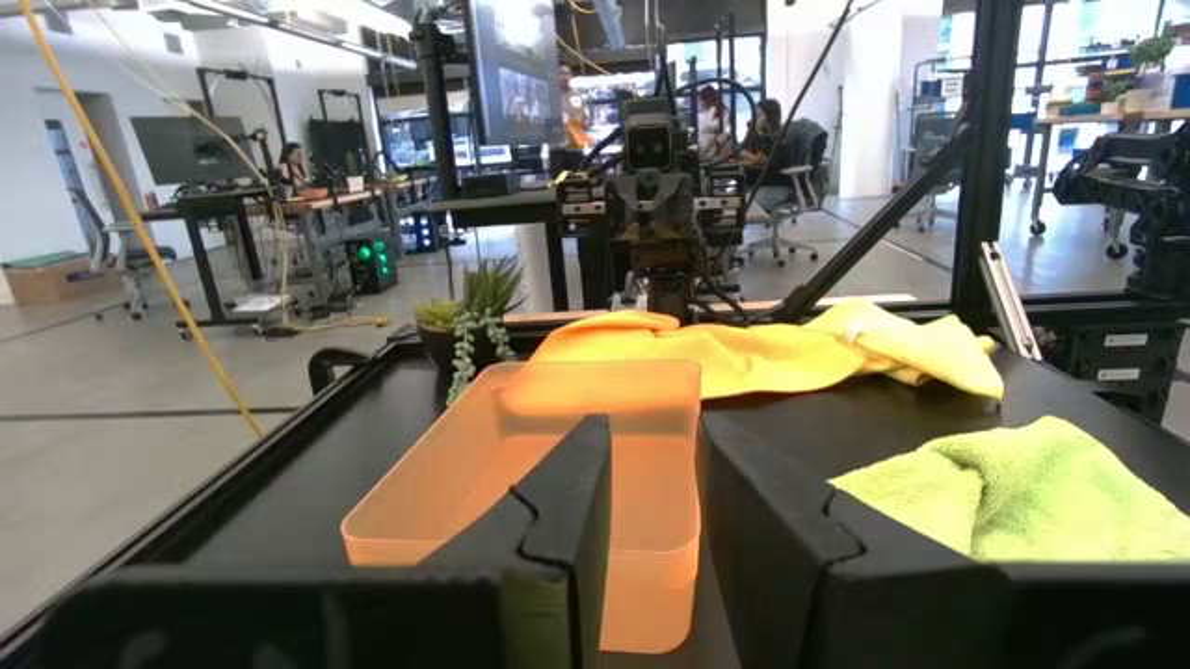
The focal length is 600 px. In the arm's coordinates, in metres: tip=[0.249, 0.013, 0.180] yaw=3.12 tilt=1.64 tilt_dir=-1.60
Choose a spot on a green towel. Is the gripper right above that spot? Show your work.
Green towel: pixel (1023, 495)
Where the gripper would land: below the image
Gap right in the image ≈ 0.237 m
Gap up in the image ≈ 0.226 m
Image right, in the arm's axes = (cos(yaw), sin(yaw)) = (cos(3.12), sin(3.12)) = (-1.000, 0.022)
Image up, in the arm's axes = (-sin(yaw), cos(yaw)) = (-0.022, -1.000)
Move = gap right × image right + gap up × image up = 0.237 × (-1.000, 0.022) + 0.226 × (-0.022, -1.000) = (-0.242, -0.221) m
Goal = tip + move = (0.249, 0.013) + (-0.242, -0.221) = (0.007, -0.208) m
Distance to move = √((-0.242)² + (-0.221)²) = 0.328 m
Lined up (within 0.02 m)? 0.328 ≥ 0.02, so no
